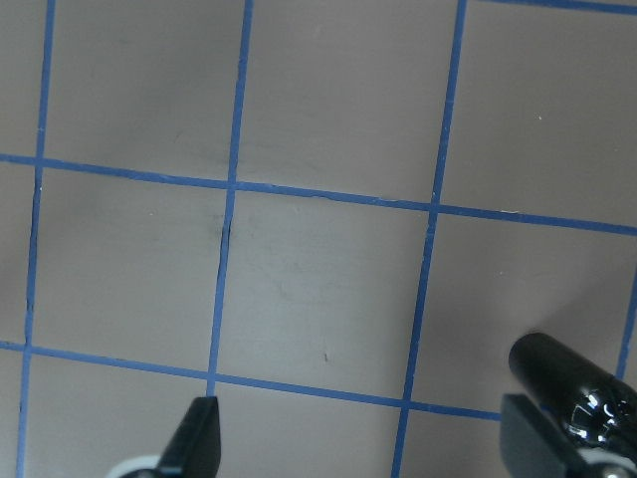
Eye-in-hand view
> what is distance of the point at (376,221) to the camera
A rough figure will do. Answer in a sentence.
Judging by eye, the point at (376,221) is 540mm from the camera.
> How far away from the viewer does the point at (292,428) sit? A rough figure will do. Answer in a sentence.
The point at (292,428) appears at a camera distance of 569mm.
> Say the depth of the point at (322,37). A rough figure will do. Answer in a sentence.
Relative to the camera, the point at (322,37) sits at a depth of 527mm.
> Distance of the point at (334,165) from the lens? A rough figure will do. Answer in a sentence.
The point at (334,165) lies at roughly 538mm from the camera.
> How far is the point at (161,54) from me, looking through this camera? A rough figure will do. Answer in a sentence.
The depth of the point at (161,54) is 541mm.
